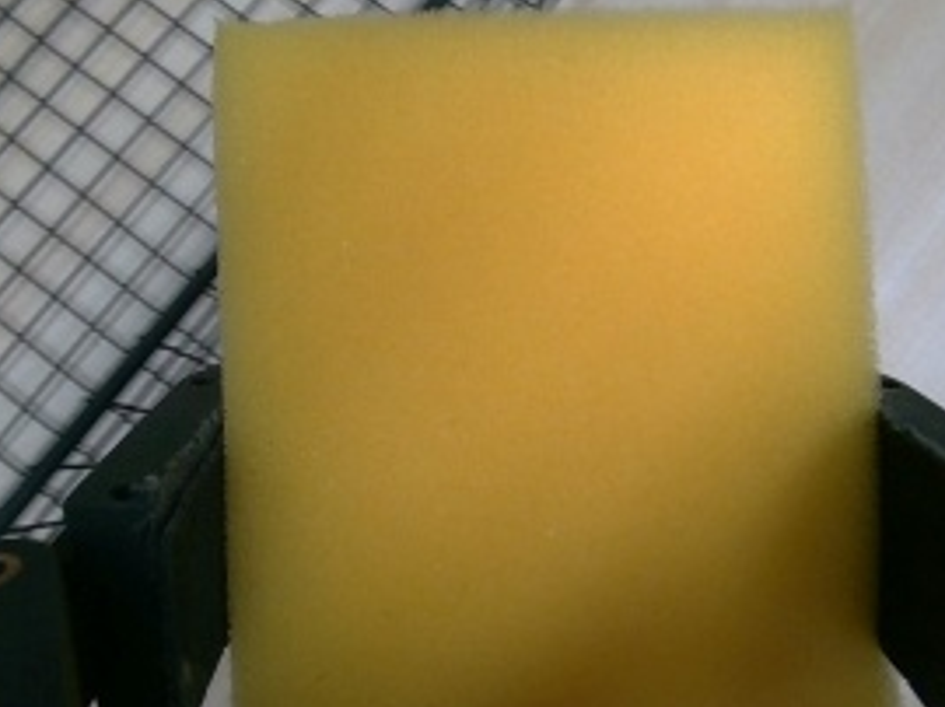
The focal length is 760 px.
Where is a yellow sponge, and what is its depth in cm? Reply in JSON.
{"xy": [551, 379], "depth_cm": 7.6}
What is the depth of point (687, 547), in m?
0.077
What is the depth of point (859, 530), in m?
0.080
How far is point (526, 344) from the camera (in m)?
0.076
